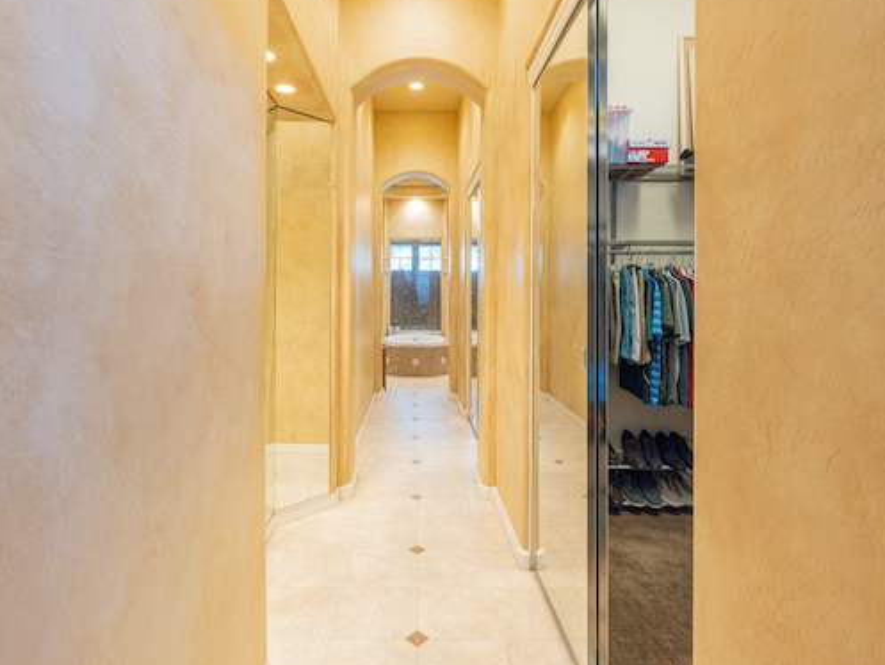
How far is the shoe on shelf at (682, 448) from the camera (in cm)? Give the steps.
Opposite edges: (674, 431), (691, 469)
Physical span ≈ 25.8 cm
Span in the image = √((691 - 674)² + (469 - 431)²) = 42 px
Focal length ≈ 480 px
Distance = focal length × physical span / span in the image = 480 × 25.8 / 42 = 294.9 cm
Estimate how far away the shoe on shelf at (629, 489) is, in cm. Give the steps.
Opposite edges: (627, 470), (634, 507)
Physical span ≈ 23.1 cm
Span in the image = √((634 - 627)² + (507 - 470)²) = 38 px
Distance = focal length × physical span / span in the image = 480 × 23.1 / 38 = 291.8 cm
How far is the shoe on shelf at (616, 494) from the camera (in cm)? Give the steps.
Opposite edges: (615, 469), (615, 514)
Physical span ≈ 27.5 cm
Span in the image = 514 - 469 = 45 px
Distance = focal length × physical span / span in the image = 480 × 27.5 / 45 = 293.3 cm
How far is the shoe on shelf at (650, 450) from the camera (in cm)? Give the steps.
Opposite edges: (642, 430), (655, 470)
Physical span ≈ 25.8 cm
Span in the image = √((655 - 642)² + (470 - 430)²) = 42 px
Distance = focal length × physical span / span in the image = 480 × 25.8 / 42 = 294.9 cm
